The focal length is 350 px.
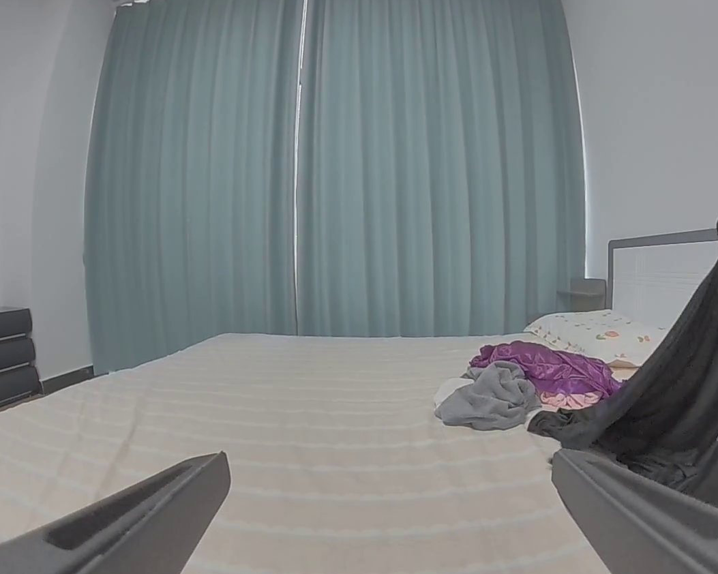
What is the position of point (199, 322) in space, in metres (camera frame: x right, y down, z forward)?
(-1.001, 0.217, 2.123)

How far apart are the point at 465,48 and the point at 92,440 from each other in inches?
95.58

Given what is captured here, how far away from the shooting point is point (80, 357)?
2.184m

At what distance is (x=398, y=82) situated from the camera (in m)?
1.879

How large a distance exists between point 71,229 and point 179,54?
141.7cm

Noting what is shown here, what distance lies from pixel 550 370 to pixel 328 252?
1.428 metres

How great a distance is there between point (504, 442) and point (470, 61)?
208.8cm

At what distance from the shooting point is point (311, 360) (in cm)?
123.5

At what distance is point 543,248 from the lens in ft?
6.129

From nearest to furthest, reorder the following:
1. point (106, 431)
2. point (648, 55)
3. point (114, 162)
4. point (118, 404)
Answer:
1. point (106, 431)
2. point (118, 404)
3. point (648, 55)
4. point (114, 162)

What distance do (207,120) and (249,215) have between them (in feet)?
2.331

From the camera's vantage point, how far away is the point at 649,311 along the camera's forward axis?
3.838 feet

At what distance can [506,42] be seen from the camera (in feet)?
5.860

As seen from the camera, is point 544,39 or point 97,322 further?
point 97,322

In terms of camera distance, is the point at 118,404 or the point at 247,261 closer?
the point at 118,404

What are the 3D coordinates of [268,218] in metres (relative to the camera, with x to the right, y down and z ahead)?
(-0.528, -0.395, 2.012)

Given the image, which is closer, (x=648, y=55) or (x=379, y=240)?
(x=648, y=55)

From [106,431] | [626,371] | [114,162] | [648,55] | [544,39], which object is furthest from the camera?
[114,162]

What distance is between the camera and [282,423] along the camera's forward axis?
2.364ft

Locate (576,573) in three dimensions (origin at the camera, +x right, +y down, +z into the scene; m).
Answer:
(0.227, 0.312, 0.270)

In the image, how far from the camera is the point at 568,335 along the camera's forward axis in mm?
1201

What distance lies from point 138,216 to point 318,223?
1265 mm

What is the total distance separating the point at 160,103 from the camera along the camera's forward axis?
2.086 meters
